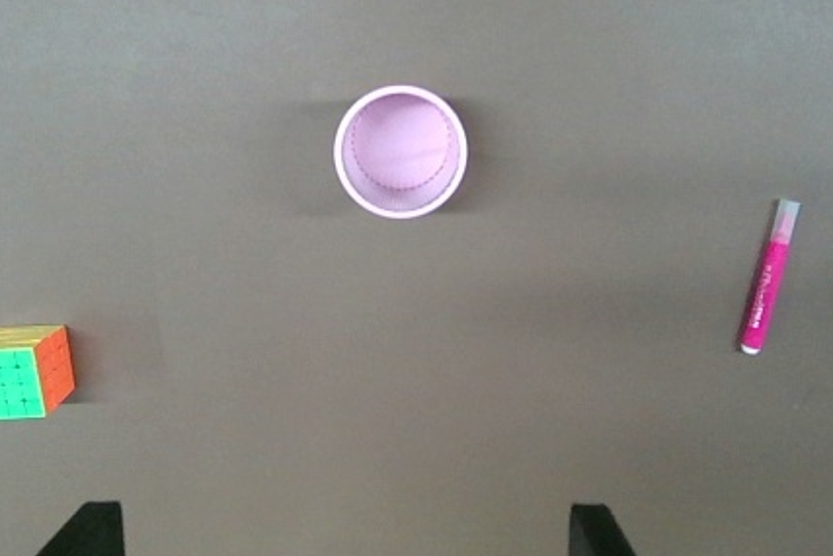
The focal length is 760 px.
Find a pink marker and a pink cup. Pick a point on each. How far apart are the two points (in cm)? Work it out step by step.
Pink marker: pixel (775, 256), depth ≈ 61.9 cm
Pink cup: pixel (398, 139), depth ≈ 59.6 cm
Difference in the image plane ≈ 32.3 cm
Depth difference = 61.9 − 59.6 = 2.3 cm
Straight-line distance = √(difference in the image plane² + depth difference²) = √(32.3² + 2.3²) = 32.4 cm
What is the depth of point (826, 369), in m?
0.65
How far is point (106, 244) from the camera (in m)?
0.63
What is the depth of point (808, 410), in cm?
65.6
